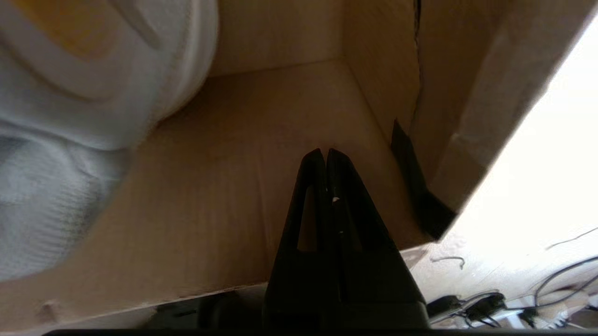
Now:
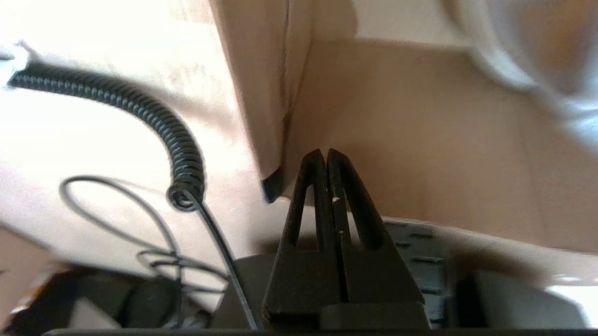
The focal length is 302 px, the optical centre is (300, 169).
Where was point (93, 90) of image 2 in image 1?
out of view
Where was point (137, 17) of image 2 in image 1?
out of view
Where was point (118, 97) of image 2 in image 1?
out of view
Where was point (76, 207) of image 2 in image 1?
out of view
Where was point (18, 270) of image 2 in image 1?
out of view
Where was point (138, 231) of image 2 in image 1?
out of view
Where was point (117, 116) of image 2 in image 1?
out of view
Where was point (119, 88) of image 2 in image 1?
out of view
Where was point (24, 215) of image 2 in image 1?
out of view
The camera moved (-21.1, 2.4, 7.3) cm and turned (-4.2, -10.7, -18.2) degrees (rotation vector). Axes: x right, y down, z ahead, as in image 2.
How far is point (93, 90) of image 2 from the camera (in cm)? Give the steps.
Match in image 1: out of view, so can't triangulate
Estimated depth ≈ 23.1 cm
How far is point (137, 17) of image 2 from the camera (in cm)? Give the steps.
Match in image 1: out of view, so can't triangulate
Estimated depth ≈ 20.1 cm
